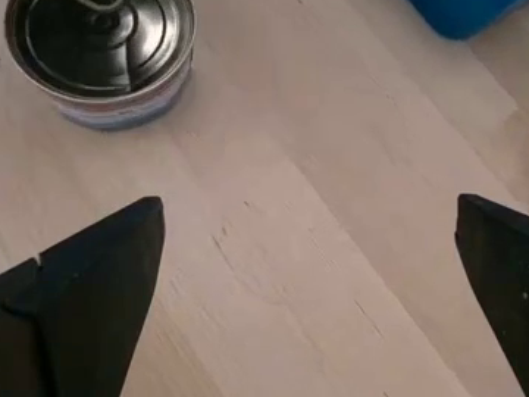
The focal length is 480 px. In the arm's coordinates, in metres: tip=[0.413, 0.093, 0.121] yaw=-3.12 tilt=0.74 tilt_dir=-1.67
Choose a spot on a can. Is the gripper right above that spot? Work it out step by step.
Can: at (100, 38)
Going straight down, the gripper lands at: (259, 274)
Offset right in the image ≈ -0.079 m
Offset up in the image ≈ 0.098 m
Image right, in the arm's axes = (cos(yaw), sin(yaw)) = (cos(-3.12), sin(-3.12)) = (-1.000, -0.022)
Image up, in the arm's axes = (-sin(yaw), cos(yaw)) = (0.022, -1.000)
Move = offset right × image right + offset up × image up = -0.079 × (-1.000, -0.022) + 0.098 × (0.022, -1.000) = (0.081, -0.096) m
Target = tip + move = (0.413, 0.093) + (0.081, -0.096) = (0.494, -0.003) m
Distance to move = √(0.081² + (-0.096)²) = 0.126 m
Lined up (within 0.02 m)? 0.126 ≥ 0.02, so no
